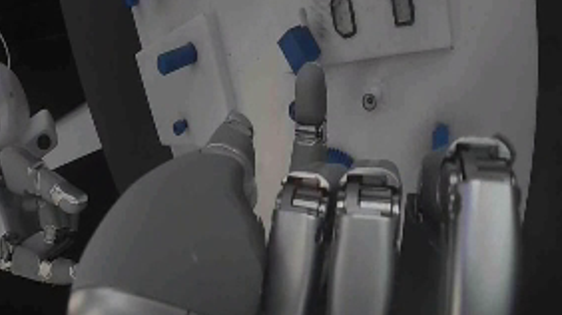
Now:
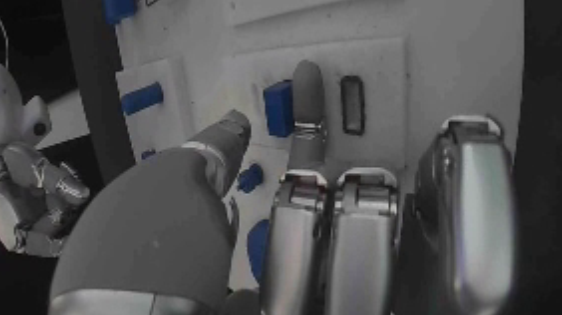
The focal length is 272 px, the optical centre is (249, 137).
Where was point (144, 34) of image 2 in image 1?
[169, 4]
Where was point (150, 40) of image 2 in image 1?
[177, 7]
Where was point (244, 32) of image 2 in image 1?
out of view
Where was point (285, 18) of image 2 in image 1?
out of view
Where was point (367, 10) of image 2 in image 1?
out of view
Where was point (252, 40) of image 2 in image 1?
out of view
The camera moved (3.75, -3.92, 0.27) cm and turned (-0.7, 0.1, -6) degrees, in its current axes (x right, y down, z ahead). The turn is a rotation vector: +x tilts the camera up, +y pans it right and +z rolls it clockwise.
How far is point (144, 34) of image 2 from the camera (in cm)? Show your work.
Match in image 1: (169, 4)
Lens distortion: too large to triangulate
Depth ≈ 26.4 cm
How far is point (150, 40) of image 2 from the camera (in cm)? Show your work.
Match in image 1: (177, 7)
Lens distortion: too large to triangulate
Depth ≈ 25.9 cm
